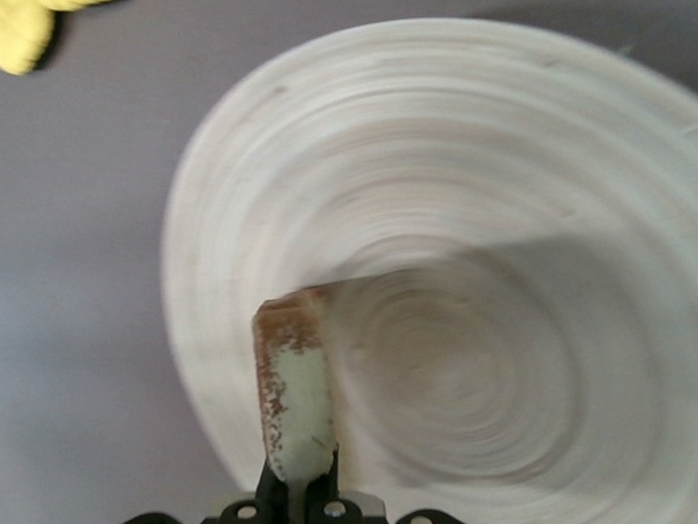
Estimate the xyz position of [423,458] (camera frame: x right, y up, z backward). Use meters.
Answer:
(0.038, -0.101, -0.266)

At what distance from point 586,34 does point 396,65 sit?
0.223ft

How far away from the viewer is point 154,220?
0.348 m

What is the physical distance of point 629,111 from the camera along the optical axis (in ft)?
0.569

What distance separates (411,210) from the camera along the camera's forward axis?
227 millimetres

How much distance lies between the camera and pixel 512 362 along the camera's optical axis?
226 mm

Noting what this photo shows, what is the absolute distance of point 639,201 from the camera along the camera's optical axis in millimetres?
180

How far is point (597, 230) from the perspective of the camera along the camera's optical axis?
7.48 inches

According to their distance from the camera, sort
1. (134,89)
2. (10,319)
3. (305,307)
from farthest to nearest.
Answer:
(10,319) → (134,89) → (305,307)

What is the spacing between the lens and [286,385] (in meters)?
0.136

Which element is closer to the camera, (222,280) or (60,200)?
(222,280)

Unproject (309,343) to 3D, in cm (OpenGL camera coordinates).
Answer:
(-1.1, -2.2, -13.9)

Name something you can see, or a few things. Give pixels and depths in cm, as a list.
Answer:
- toast [294,392]: 13.6 cm
- plate [551,223]: 19.8 cm

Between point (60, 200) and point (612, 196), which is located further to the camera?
point (60, 200)

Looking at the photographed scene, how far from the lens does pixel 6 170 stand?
0.435 metres

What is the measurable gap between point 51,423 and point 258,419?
390 millimetres

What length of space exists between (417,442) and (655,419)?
0.360 feet

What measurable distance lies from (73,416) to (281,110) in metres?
0.453
